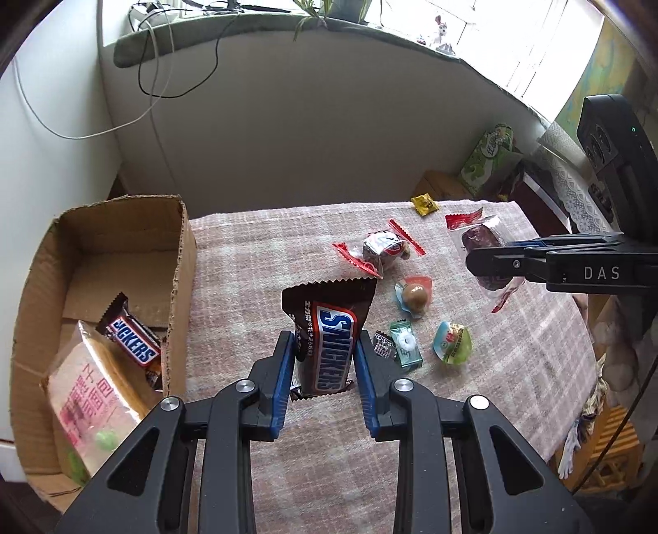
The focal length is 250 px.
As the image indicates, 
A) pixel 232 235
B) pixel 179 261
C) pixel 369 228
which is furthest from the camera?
pixel 369 228

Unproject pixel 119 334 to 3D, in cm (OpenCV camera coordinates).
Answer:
(-15.6, 4.7, 14.2)

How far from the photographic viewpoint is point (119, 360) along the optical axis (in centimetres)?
14.3

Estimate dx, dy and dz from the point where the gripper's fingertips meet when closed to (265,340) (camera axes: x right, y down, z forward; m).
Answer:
(-0.047, 0.020, 0.063)

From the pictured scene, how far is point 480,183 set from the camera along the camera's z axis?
77.5 centimetres

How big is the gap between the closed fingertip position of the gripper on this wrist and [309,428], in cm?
9.0

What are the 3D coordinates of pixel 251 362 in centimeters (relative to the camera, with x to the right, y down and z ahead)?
(-5.6, 6.9, 18.2)

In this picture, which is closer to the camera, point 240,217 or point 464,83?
point 240,217

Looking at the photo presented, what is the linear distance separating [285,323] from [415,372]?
0.403 feet

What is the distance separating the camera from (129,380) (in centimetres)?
13.7

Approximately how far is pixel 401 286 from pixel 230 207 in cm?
61.1

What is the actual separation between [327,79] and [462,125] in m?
0.500

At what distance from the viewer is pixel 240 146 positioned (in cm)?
53.9

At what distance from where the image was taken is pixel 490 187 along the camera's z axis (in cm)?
78.9

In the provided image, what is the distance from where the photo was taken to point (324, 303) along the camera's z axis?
0.106 m

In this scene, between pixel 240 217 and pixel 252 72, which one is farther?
pixel 252 72

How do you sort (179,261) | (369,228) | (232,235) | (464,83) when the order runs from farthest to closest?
(464,83) > (369,228) > (232,235) > (179,261)

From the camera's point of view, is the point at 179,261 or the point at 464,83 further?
the point at 464,83

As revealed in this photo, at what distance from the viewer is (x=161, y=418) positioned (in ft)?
0.181

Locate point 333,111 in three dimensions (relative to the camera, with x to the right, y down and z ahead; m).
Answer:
(0.023, -0.398, 0.530)

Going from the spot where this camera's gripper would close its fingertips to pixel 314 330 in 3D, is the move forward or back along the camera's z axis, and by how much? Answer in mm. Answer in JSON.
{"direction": "back", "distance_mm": 30}

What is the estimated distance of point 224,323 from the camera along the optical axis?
0.192 metres

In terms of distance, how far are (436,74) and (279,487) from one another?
0.840 metres

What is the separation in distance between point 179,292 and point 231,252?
0.090 meters

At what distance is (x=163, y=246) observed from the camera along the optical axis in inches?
8.05

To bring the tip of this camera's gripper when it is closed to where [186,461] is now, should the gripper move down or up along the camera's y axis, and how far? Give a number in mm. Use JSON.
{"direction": "down", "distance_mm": 21}

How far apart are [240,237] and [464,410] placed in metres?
0.230
